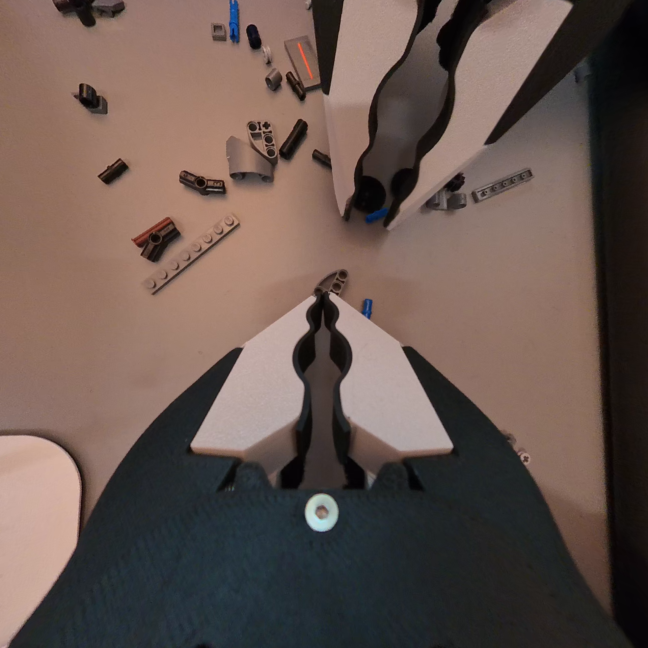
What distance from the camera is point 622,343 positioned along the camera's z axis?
183mm

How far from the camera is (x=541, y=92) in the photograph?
9.8 centimetres

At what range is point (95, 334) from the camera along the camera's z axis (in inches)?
5.88

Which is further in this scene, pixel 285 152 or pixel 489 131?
pixel 285 152

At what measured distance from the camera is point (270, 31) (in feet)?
0.56

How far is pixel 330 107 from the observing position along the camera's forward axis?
0.12m

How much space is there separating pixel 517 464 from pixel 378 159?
0.18m

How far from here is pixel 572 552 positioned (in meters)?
0.18

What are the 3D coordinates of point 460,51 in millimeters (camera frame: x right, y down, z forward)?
(47, -94, 94)

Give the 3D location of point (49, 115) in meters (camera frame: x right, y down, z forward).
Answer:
(-0.154, -0.117, 0.152)

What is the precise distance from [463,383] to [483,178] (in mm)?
142

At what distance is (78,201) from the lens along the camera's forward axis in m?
0.15

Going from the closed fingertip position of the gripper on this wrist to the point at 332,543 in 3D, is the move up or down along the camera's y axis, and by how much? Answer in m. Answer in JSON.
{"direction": "down", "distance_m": 0.052}

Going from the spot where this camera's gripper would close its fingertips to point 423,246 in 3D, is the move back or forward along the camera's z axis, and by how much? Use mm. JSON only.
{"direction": "forward", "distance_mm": 28}

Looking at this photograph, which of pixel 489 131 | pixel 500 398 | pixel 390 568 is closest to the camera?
pixel 390 568

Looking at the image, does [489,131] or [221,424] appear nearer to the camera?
[221,424]

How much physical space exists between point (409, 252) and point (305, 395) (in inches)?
5.34

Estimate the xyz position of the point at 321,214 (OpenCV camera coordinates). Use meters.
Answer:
(-0.001, -0.069, 0.171)

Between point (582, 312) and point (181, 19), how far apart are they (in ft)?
1.06

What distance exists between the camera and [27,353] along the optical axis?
5.68 inches

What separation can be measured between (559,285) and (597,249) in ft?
0.14

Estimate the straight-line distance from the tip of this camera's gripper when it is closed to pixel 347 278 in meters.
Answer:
0.02

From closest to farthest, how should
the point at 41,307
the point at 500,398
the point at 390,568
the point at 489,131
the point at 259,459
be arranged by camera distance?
the point at 390,568
the point at 259,459
the point at 489,131
the point at 41,307
the point at 500,398

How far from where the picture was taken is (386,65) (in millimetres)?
101

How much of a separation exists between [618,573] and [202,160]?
0.38 m

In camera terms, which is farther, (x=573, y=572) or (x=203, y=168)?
(x=203, y=168)

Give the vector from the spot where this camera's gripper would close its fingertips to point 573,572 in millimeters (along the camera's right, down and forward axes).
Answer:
(41, 57, -106)
